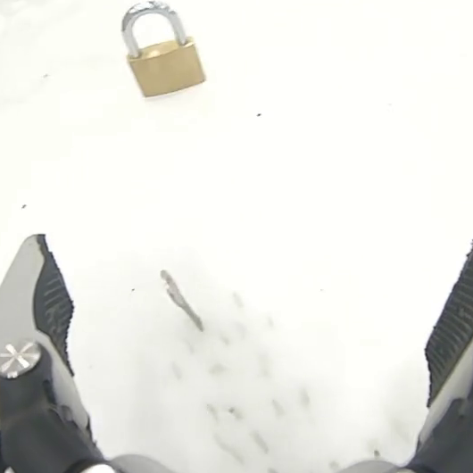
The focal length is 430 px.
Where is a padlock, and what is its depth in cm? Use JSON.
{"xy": [162, 55], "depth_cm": 27.7}
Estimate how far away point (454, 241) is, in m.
0.209
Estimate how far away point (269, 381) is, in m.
0.191
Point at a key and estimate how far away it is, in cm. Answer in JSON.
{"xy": [181, 300], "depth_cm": 21.1}
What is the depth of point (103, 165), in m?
0.276
